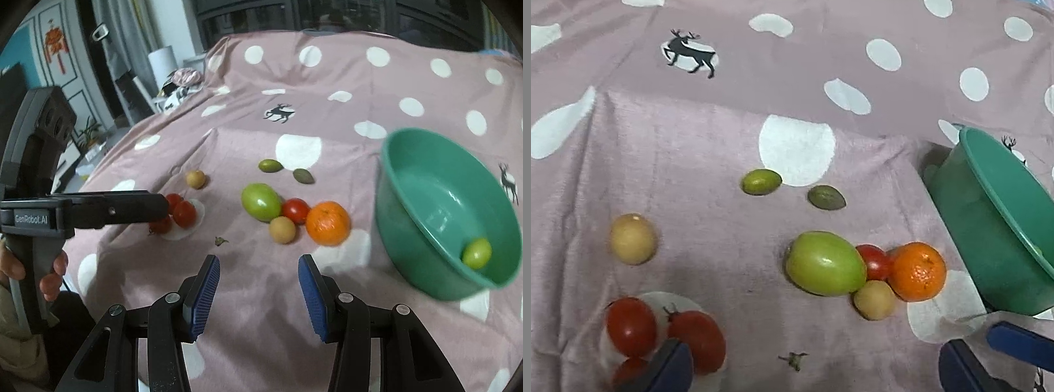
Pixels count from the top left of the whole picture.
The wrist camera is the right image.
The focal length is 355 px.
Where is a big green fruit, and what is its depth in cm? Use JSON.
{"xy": [824, 263], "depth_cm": 20.8}
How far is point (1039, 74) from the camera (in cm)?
57.6
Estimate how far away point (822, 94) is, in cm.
39.5
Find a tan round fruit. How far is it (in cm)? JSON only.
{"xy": [632, 238], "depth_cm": 16.9}
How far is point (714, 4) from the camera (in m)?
0.431
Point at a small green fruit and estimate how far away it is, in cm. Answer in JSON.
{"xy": [761, 182], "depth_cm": 25.0}
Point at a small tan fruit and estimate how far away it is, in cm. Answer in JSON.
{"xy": [874, 300], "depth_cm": 22.4}
